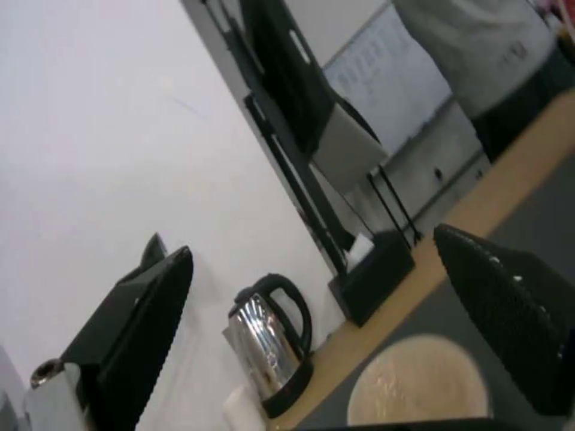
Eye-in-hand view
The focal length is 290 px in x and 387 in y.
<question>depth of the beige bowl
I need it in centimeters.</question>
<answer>36.4 cm</answer>
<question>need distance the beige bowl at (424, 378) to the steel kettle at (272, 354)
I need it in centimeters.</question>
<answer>39.9 cm</answer>
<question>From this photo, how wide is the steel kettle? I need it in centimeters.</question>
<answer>19.6 cm</answer>
